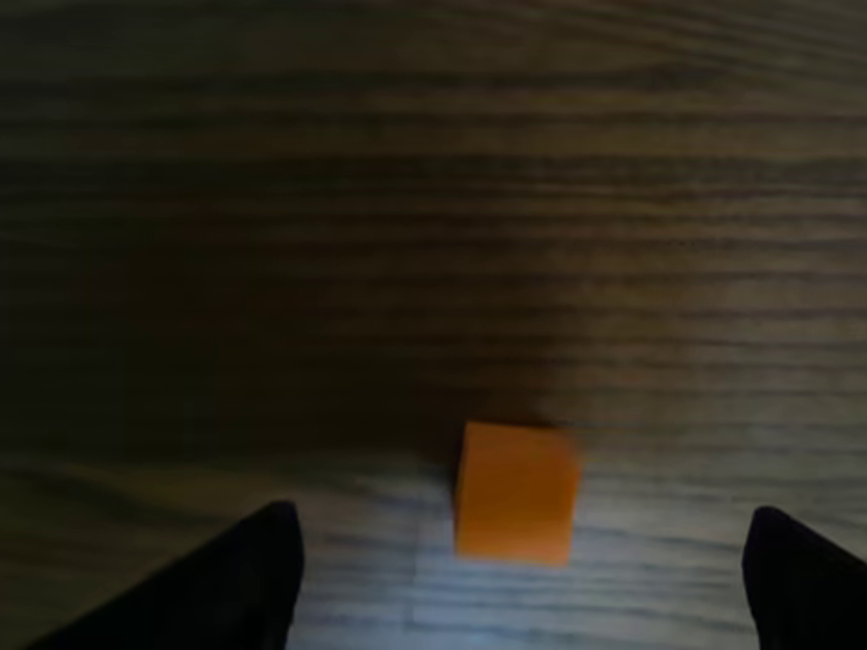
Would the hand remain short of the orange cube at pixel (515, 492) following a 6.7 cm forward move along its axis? nope
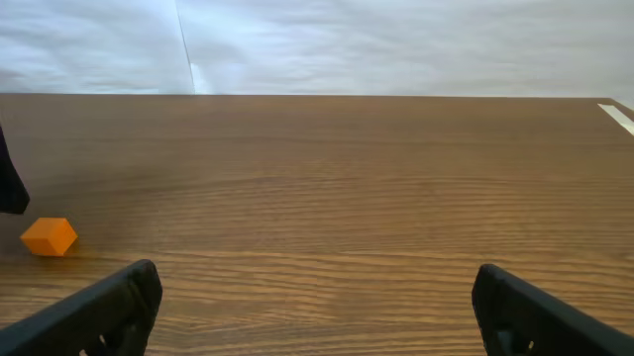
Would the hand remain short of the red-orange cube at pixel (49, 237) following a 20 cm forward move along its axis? nope
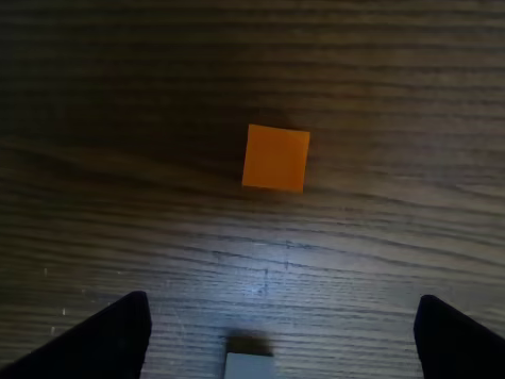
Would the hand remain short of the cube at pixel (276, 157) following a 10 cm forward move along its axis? nope
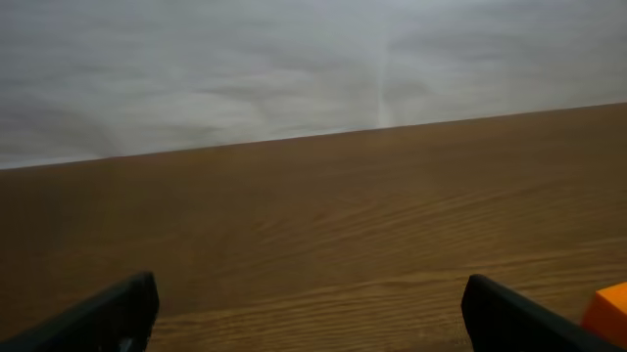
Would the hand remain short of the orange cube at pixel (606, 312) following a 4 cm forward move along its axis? yep
